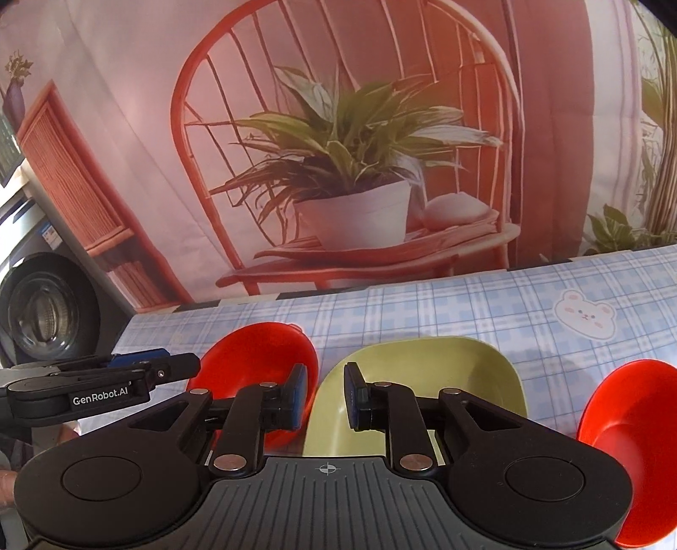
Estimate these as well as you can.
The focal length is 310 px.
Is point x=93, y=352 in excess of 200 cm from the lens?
No.
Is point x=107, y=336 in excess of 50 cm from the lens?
Yes.
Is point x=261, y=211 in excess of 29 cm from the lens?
Yes.
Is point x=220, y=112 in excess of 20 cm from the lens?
Yes.
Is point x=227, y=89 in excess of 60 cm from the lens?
No.
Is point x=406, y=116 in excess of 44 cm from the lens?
No.
